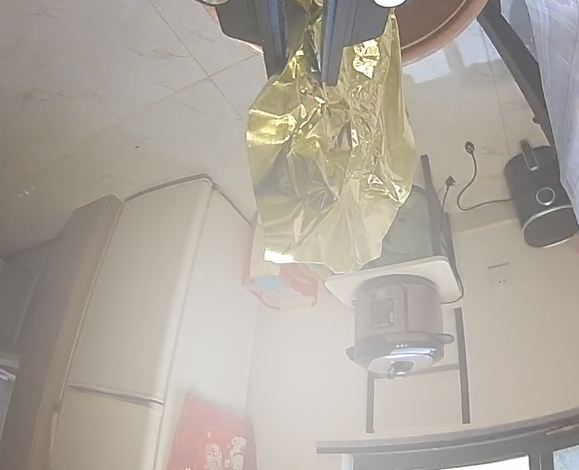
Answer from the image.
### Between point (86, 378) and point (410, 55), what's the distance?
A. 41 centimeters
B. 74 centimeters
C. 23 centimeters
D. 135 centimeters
D

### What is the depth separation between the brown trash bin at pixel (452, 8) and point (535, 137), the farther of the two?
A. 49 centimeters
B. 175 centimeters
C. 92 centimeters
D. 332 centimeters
C

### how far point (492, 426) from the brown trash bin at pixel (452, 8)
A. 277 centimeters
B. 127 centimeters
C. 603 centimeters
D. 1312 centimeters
B

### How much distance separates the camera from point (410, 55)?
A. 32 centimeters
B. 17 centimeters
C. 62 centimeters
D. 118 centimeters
A

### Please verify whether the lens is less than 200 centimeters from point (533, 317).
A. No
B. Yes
B

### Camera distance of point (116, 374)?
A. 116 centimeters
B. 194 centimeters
A

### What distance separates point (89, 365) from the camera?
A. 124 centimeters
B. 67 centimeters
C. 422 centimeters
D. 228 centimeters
A

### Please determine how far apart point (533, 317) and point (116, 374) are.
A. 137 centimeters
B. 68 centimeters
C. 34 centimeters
A

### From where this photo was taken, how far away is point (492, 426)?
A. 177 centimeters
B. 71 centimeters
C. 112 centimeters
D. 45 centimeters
C

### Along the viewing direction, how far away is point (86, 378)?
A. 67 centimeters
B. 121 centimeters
B

